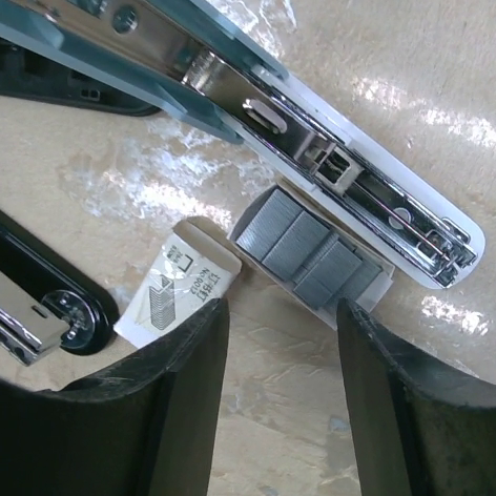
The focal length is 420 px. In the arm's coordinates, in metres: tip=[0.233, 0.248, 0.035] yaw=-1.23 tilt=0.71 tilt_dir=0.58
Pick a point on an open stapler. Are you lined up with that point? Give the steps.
Open stapler: at (363, 184)
Where the gripper would land if lowered vertically: (288, 298)
Error right in the image: about 0.028 m
Error up in the image: about 0.043 m
Image right, in the arm's axes = (cos(yaw), sin(yaw)) = (cos(-1.23), sin(-1.23)) = (0.334, -0.942)
Image up, in the arm's axes = (-sin(yaw), cos(yaw)) = (0.942, 0.334)
Move = error right * image right + error up * image up = 0.028 * (0.334, -0.942) + 0.043 * (0.942, 0.334) = (0.050, -0.012) m
New position = tip + move = (0.233, 0.248) + (0.050, -0.012) = (0.283, 0.236) m
Distance to move = sqrt(0.050^2 + (-0.012)^2) = 0.051 m
Lined up (within 0.02 m)? 0.051 >= 0.02, so no
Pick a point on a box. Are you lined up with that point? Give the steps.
Box: at (177, 286)
Where the gripper would land if lowered vertically: (288, 298)
Error right in the image: about -0.044 m
Error up in the image: about 0.004 m
Image right, in the arm's axes = (cos(yaw), sin(yaw)) = (cos(-1.23), sin(-1.23)) = (0.334, -0.942)
Image up, in the arm's axes = (-sin(yaw), cos(yaw)) = (0.942, 0.334)
Move = error right * image right + error up * image up = -0.044 * (0.334, -0.942) + 0.004 * (0.942, 0.334) = (-0.011, 0.043) m
New position = tip + move = (0.233, 0.248) + (-0.011, 0.043) = (0.222, 0.291) m
Distance to move = sqrt((-0.011)^2 + 0.043^2) = 0.044 m
Lined up (within 0.02 m)? 0.044 >= 0.02, so no
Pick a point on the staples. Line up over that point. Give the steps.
Staples: at (304, 256)
Where the gripper would land if lowered vertically: (288, 298)
Error right in the image: about 0.007 m
Error up in the image: about 0.017 m
Image right, in the arm's axes = (cos(yaw), sin(yaw)) = (cos(-1.23), sin(-1.23)) = (0.334, -0.942)
Image up, in the arm's axes = (-sin(yaw), cos(yaw)) = (0.942, 0.334)
Move = error right * image right + error up * image up = 0.007 * (0.334, -0.942) + 0.017 * (0.942, 0.334) = (0.018, -0.001) m
New position = tip + move = (0.233, 0.248) + (0.018, -0.001) = (0.251, 0.247) m
Distance to move = sqrt(0.018^2 + (-0.001)^2) = 0.018 m
Lined up before the move (within 0.02 m)? 0.018 < 0.02, so yes
